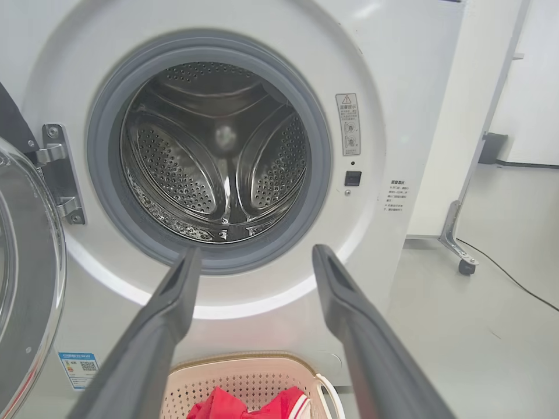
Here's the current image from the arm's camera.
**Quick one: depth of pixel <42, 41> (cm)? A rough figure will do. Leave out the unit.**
29

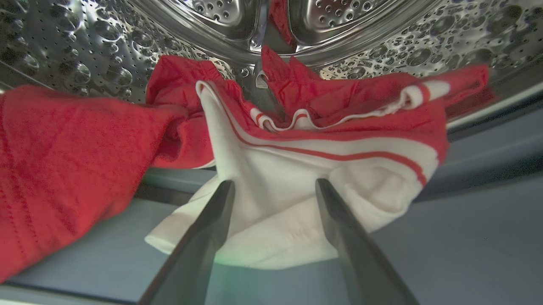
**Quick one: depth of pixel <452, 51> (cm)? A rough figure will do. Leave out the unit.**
24

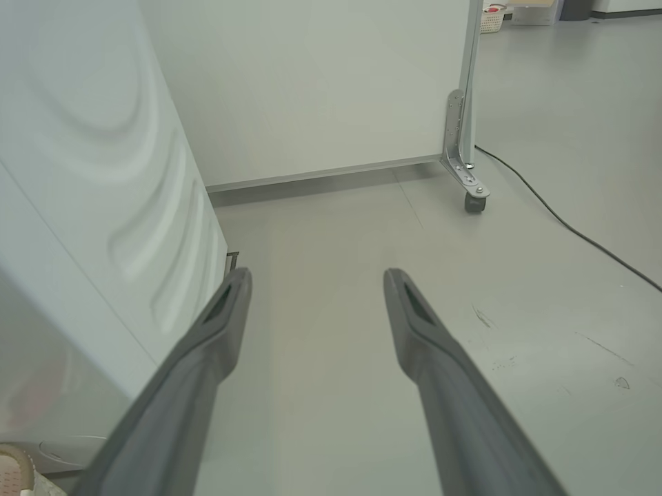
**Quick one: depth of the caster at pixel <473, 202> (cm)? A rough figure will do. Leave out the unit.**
84

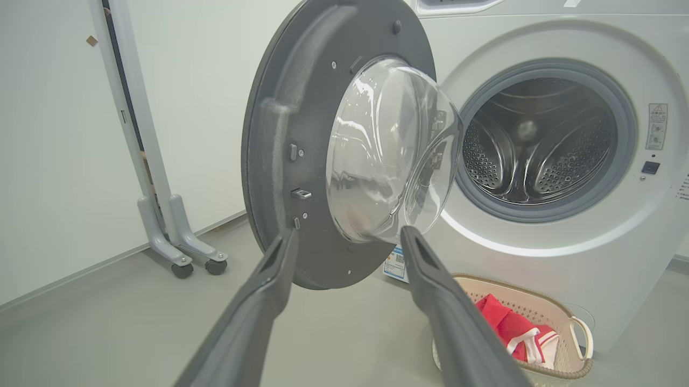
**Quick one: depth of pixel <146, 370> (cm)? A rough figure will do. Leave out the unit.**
43

